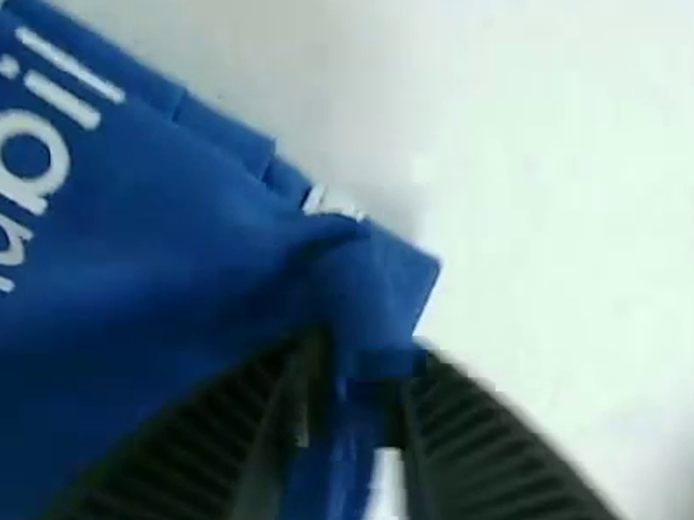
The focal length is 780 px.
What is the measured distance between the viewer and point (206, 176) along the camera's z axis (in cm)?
13.4

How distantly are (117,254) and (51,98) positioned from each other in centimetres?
2.8

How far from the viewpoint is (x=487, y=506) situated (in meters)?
0.09

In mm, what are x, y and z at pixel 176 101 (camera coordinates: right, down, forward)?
(-29, -27, 136)

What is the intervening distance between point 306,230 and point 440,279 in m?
0.03

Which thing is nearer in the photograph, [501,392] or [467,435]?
[467,435]

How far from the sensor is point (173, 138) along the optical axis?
0.434 feet

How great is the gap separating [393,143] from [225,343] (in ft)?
0.16

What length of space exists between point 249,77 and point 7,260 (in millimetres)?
52

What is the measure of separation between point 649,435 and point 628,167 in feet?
0.19

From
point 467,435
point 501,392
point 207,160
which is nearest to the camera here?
point 467,435

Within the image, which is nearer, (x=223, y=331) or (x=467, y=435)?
(x=467, y=435)

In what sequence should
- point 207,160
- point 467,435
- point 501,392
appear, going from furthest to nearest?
1. point 501,392
2. point 207,160
3. point 467,435

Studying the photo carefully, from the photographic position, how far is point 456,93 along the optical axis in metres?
0.14

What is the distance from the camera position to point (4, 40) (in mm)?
125

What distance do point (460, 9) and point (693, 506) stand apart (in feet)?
0.38

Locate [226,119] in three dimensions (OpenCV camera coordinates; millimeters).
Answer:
(-21, -25, 141)

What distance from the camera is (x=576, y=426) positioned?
0.16 metres

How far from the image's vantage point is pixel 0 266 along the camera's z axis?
0.14m

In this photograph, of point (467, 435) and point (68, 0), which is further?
point (68, 0)

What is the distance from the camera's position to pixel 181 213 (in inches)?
5.30

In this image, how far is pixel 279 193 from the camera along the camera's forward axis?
14.2cm

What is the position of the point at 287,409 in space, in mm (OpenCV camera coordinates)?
(-8, 21, 114)
